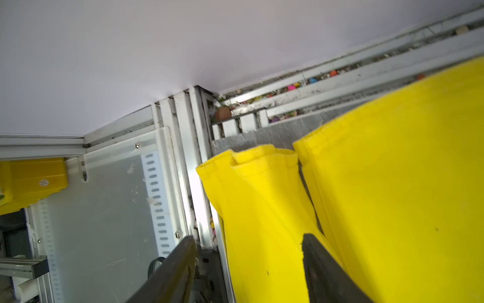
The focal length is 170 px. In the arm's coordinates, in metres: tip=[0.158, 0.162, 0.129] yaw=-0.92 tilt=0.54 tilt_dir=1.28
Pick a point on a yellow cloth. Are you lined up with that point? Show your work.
Yellow cloth: pixel (252, 184)
Spot straight below the gripper: (270, 200)
Error right in the picture ≈ -0.018 m
Error up in the picture ≈ 0.015 m
Picture right, in the arm's axes = (cos(yaw), sin(yaw)) = (cos(-0.92), sin(-0.92)) = (0.606, -0.796)
Picture up, in the arm's axes = (-sin(yaw), cos(yaw)) = (0.796, 0.606)
Move = error right × picture right + error up × picture up = -0.018 × (0.606, -0.796) + 0.015 × (0.796, 0.606) = (0.001, 0.023) m
Target = tip + move = (0.158, 0.162) + (0.001, 0.023) = (0.159, 0.185) m
Distance to move = √(0.001² + 0.023²) = 0.023 m
Lined up (within 0.02 m)? 0.023 ≥ 0.02, so no
